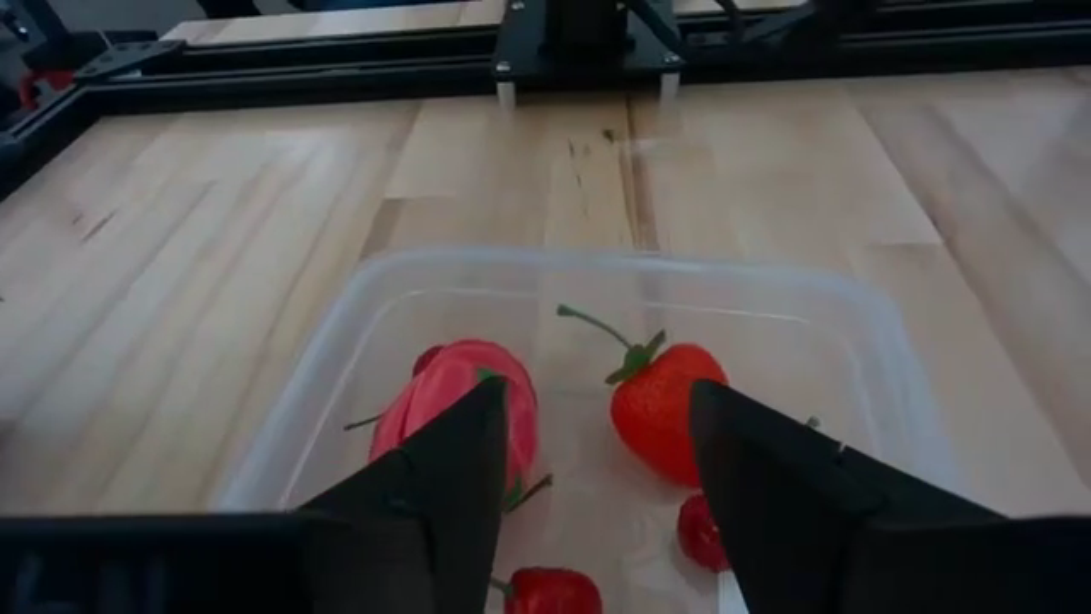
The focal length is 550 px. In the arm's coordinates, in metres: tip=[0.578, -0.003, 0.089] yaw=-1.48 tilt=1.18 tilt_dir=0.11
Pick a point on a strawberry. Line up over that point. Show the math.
Strawberry: at (672, 406)
Where the gripper would land: (602, 581)
Error right in the image ≈ 0.024 m
Error up in the image ≈ 0.038 m
Image right, in the arm's axes = (cos(yaw), sin(yaw)) = (cos(-1.48), sin(-1.48)) = (0.091, -0.996)
Image up, in the arm's axes = (-sin(yaw), cos(yaw)) = (0.996, 0.091)
Move = error right × image right + error up × image up = 0.024 × (0.091, -0.996) + 0.038 × (0.996, 0.091) = (0.040, -0.020) m
New position = tip + move = (0.578, -0.003) + (0.040, -0.020) = (0.618, -0.023) m
Distance to move = √(0.040² + (-0.020)²) = 0.045 m
Lined up already (within 0.02 m)? 0.045 ≥ 0.02, so no
